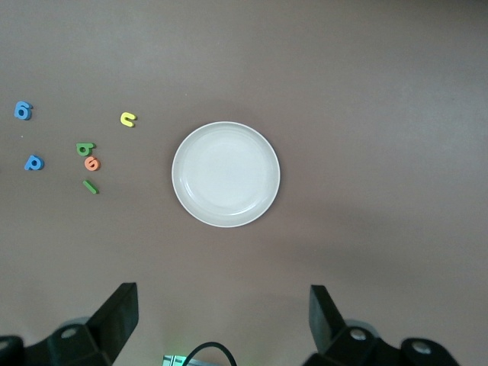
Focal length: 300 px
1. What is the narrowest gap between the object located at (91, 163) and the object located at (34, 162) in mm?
83mm
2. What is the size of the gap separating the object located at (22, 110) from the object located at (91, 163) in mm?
125mm
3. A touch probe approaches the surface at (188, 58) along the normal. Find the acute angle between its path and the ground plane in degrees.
90°
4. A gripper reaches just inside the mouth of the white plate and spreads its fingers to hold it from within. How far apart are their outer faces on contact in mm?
188mm
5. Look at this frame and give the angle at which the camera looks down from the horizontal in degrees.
77°
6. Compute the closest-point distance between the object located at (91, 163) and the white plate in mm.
143mm
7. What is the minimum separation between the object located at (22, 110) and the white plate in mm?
281mm
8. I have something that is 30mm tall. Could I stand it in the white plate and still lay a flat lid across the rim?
no
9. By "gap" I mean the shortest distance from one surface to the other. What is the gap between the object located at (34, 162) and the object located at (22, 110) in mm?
69mm
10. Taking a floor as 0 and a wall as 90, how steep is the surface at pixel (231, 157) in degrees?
1°
